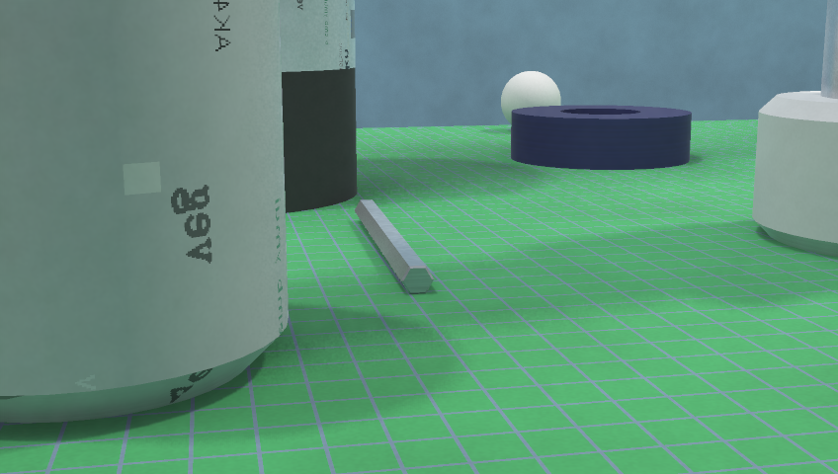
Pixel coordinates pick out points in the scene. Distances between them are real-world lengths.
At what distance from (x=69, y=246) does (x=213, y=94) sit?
27 mm

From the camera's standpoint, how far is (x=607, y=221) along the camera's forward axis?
0.282 meters

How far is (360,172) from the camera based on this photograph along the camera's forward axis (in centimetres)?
38.1

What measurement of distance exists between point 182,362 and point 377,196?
192mm

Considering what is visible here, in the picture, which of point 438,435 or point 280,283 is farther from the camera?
point 280,283

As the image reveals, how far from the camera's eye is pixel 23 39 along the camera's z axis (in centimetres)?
12.3

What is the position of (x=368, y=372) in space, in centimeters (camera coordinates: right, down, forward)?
(-0.8, 2.1, 15.8)

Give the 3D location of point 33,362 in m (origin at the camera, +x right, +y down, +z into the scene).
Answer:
(-0.049, 0.016, 0.130)

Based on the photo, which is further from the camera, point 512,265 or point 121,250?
point 512,265

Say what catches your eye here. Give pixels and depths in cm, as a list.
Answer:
- ball (529, 92): 51.4 cm

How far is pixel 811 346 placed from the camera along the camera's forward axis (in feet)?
0.559

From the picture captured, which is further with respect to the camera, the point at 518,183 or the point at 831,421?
the point at 518,183

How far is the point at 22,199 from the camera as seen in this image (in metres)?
0.126

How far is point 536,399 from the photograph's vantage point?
0.146 meters

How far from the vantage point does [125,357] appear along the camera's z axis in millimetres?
133

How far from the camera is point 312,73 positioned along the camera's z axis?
11.63 inches

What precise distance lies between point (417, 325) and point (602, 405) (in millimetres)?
48

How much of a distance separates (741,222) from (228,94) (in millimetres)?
181
